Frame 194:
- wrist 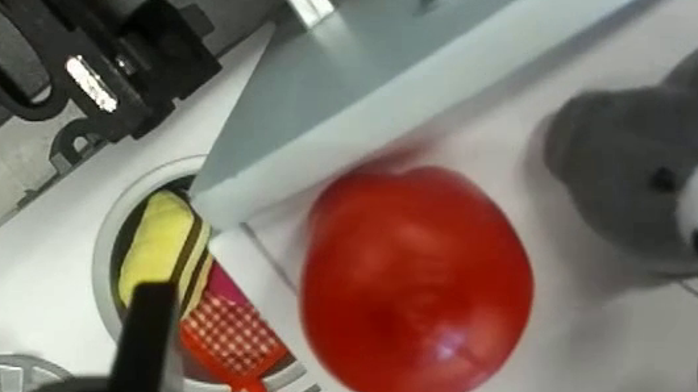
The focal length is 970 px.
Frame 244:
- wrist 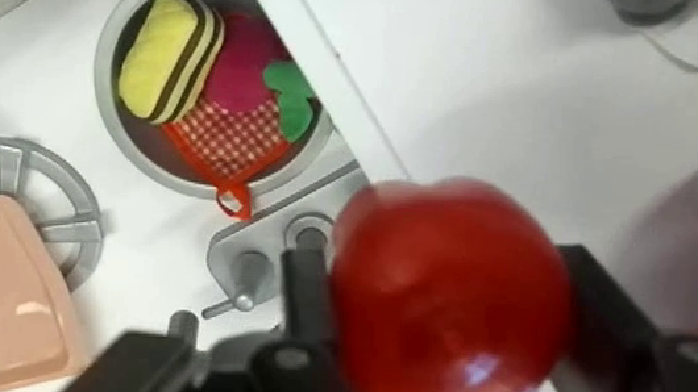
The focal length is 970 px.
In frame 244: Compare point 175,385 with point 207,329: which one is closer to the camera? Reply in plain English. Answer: Point 175,385, by the look of it.
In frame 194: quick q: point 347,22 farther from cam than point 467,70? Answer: Yes
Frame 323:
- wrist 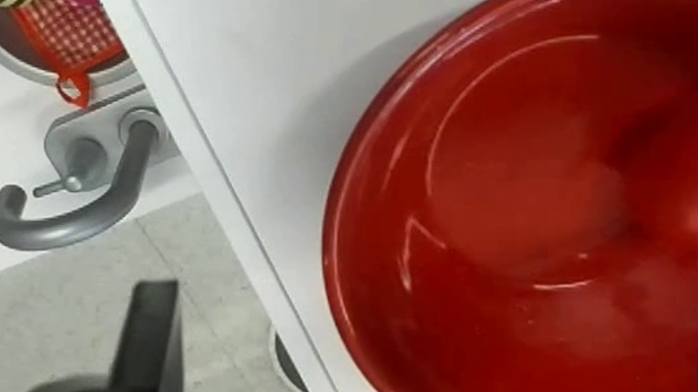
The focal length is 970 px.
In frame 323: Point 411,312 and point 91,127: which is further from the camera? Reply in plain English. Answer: Probably point 91,127.
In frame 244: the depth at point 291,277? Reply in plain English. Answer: Its depth is about 0.154 m.
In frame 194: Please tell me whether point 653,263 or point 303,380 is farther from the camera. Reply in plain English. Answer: Point 303,380 is further away.
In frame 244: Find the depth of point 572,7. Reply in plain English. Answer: Depth: 0.230 m.
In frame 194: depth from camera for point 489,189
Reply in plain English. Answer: 0.196 m from the camera.
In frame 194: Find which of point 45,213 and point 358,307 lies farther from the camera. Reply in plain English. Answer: Point 45,213 is more distant.
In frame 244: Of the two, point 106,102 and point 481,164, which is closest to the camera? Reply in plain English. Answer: Point 481,164, I think.
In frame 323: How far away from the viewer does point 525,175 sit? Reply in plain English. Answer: It's about 0.311 m away.
